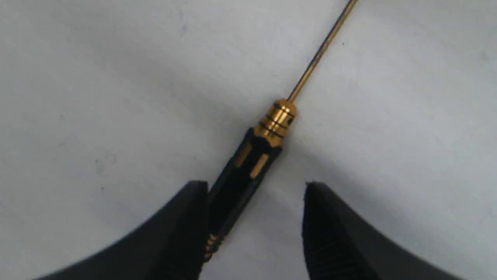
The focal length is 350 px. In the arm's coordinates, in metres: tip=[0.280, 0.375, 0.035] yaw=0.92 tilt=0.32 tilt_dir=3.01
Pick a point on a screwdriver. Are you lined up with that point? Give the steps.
Screwdriver: pixel (248, 171)
Spot straight below the gripper: (271, 174)
Gap right in the picture ≈ -0.009 m
Gap up in the picture ≈ 0.003 m
Picture right, in the arm's axes = (cos(yaw), sin(yaw)) = (cos(0.92), sin(0.92)) = (0.606, 0.796)
Picture up, in the arm's axes = (-sin(yaw), cos(yaw)) = (-0.796, 0.606)
Move = gap right × picture right + gap up × picture up = -0.009 × (0.606, 0.796) + 0.003 × (-0.796, 0.606) = (-0.008, -0.005) m
Goal = tip + move = (0.280, 0.375) + (-0.008, -0.005) = (0.272, 0.370) m
Length of the move = √((-0.008)² + (-0.005)²) = 0.009 m
Lined up (within 0.02 m)? 0.009 < 0.02, so yes
